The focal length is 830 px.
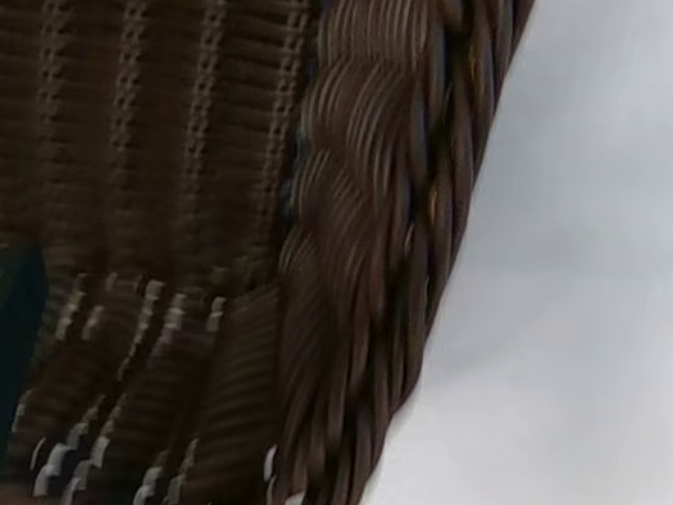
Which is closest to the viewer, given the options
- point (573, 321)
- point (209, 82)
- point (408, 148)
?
point (408, 148)

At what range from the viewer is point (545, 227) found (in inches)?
10.19

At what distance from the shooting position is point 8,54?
0.768 feet

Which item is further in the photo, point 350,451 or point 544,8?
point 544,8

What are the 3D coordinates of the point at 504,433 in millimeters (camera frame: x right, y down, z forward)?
(56, 61, 277)

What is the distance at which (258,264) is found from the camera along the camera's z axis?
245mm

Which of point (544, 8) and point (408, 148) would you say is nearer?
point (408, 148)

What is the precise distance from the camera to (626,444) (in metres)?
0.27

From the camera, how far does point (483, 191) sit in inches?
10.15

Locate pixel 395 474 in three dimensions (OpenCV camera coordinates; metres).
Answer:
(0.020, 0.077, 0.285)

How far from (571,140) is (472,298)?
2.22 inches

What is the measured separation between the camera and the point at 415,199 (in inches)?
6.38

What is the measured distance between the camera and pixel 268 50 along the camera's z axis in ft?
0.76

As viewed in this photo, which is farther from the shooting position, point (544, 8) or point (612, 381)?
point (612, 381)

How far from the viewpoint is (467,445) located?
27.9cm

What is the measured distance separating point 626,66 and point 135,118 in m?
0.14

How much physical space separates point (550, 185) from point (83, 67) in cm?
14.2

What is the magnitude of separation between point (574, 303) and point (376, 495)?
0.10 m

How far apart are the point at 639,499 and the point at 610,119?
0.414 ft

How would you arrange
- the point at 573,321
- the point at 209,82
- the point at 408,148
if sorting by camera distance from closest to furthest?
the point at 408,148
the point at 209,82
the point at 573,321

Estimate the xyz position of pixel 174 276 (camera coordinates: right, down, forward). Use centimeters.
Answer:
(-4.9, 0.7, 24.8)

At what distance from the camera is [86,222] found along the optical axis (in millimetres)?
245

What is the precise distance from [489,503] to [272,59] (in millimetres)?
165
